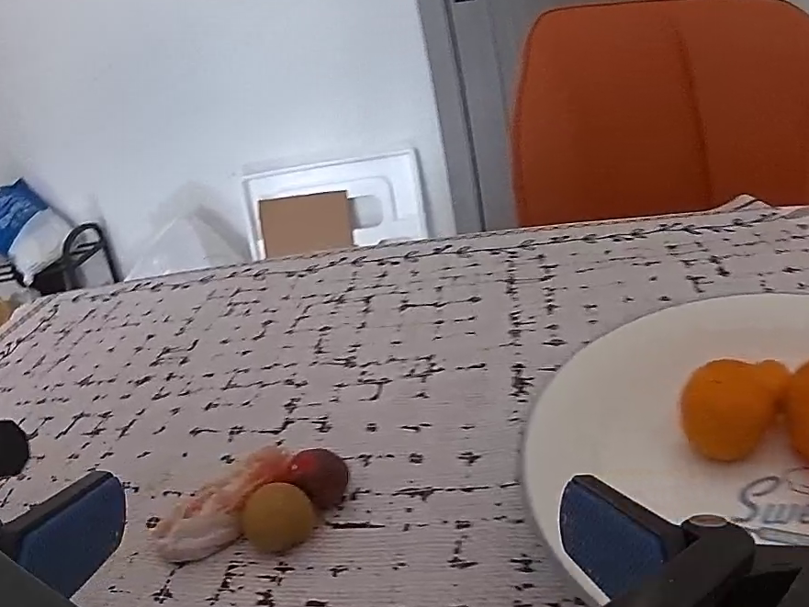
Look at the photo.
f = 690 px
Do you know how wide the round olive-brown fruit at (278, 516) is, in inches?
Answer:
1.2 inches
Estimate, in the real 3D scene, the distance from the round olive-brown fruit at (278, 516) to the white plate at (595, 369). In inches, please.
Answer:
5.3 inches
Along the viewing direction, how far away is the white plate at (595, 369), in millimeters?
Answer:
257 millimeters
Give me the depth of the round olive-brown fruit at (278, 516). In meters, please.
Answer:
0.245 meters
